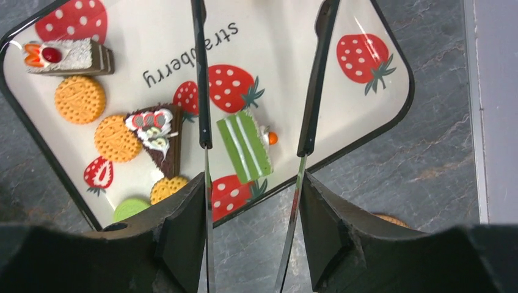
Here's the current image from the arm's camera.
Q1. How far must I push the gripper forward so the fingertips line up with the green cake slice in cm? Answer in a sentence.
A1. Moving straight along its axis, the tool tip reaches the level of the green cake slice after 7.4 centimeters.

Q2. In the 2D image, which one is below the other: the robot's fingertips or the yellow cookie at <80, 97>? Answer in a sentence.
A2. The robot's fingertips appear below the yellow cookie at <80, 97> in the 2D image.

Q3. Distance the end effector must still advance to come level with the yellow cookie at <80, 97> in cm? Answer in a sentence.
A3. Along the gripper's pointing direction, the yellow cookie at <80, 97> lies ahead of the fingertips by 12.0 centimeters.

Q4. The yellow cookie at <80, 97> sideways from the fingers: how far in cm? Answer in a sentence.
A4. Measured left/right from the fingertips, the yellow cookie at <80, 97> sits 17.4 centimeters to the left.

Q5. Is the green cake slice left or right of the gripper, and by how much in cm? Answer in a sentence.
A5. The left-right offset of the green cake slice with respect to the end effector is 1.0 centimeters to the left.

